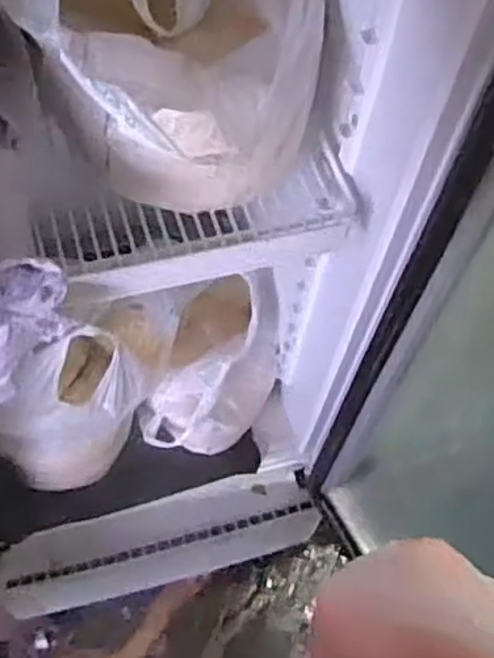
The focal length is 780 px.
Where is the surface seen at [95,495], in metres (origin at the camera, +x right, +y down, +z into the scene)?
(-0.213, 0.234, 1.067)

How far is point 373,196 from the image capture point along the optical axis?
0.678 m

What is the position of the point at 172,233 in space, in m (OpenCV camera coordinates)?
(-0.065, -0.082, 0.673)

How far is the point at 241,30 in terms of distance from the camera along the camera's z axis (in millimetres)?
644

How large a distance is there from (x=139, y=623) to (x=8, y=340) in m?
1.016

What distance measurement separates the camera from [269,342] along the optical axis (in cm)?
108.7

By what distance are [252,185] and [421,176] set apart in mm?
138

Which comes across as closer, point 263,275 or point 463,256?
point 463,256

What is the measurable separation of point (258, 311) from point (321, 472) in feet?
0.760

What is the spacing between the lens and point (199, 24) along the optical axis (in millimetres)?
639

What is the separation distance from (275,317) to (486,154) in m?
0.612

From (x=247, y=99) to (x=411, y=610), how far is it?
0.379 m

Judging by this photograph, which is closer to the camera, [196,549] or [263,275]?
[263,275]

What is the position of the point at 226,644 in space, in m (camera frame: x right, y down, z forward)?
(-0.040, 0.609, 1.468)

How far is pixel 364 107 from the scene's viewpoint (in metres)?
0.646

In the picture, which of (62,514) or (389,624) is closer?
(389,624)

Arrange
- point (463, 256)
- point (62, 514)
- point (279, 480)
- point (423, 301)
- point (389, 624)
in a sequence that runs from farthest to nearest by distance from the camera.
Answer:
1. point (279, 480)
2. point (62, 514)
3. point (423, 301)
4. point (463, 256)
5. point (389, 624)

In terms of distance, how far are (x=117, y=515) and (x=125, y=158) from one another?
59.4cm

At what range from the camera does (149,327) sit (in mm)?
1002

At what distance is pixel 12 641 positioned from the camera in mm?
1417

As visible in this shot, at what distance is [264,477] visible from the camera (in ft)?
3.798

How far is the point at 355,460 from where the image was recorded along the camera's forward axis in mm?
1071

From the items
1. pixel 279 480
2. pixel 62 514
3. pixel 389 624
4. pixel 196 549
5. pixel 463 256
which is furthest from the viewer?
pixel 196 549
